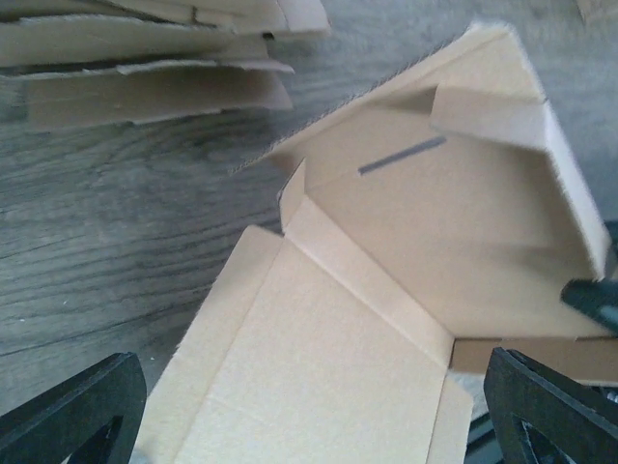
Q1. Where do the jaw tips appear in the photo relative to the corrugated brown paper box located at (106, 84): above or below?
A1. below

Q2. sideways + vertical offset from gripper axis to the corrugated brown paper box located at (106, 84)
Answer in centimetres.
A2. 14 centimetres to the left, 6 centimetres up

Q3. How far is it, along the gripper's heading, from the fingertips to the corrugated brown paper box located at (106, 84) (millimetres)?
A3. about 204 millimetres

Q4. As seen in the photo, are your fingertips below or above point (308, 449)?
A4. above

